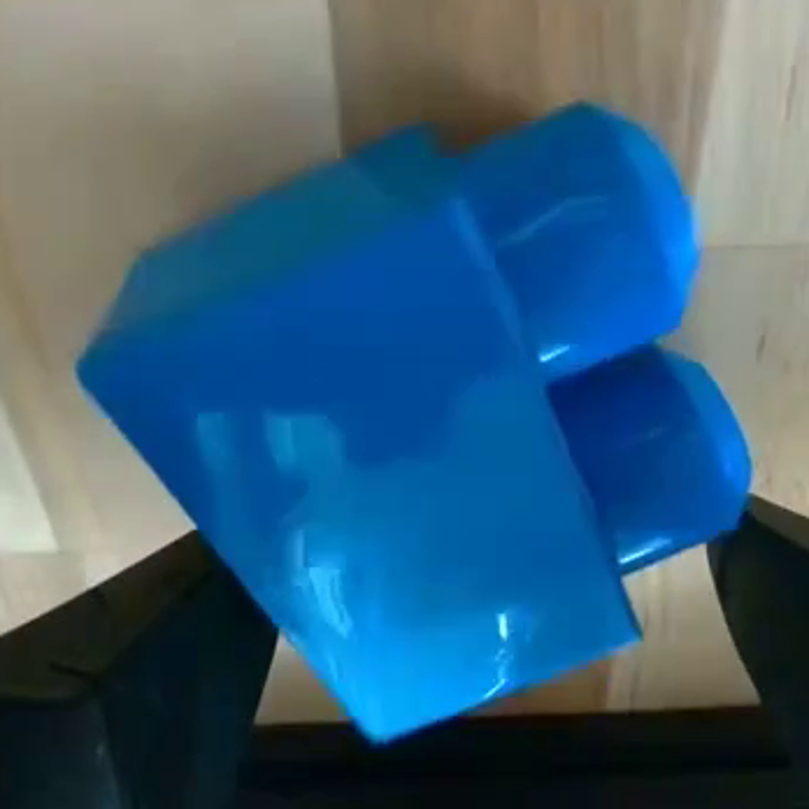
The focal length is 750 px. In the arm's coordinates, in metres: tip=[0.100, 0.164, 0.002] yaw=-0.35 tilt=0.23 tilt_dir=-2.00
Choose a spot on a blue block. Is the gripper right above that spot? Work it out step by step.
Blue block: pixel (421, 414)
Going straight down, the gripper lands at: (506, 518)
Offset right in the image: about -0.011 m
Offset up in the image: about 0.034 m
Image right, in the arm's axes = (cos(yaw), sin(yaw)) = (cos(-0.35), sin(-0.35)) = (0.939, -0.343)
Image up, in the arm's axes = (-sin(yaw), cos(yaw)) = (0.343, 0.939)
Move = offset right * image right + offset up * image up = -0.011 * (0.939, -0.343) + 0.034 * (0.343, 0.939) = (0.001, 0.036) m
Target = tip + move = (0.100, 0.164) + (0.001, 0.036) = (0.101, 0.200) m
Length of the move = sqrt(0.001^2 + 0.036^2) = 0.036 m
Lined up (within 0.02 m)? 0.036 >= 0.02, so no
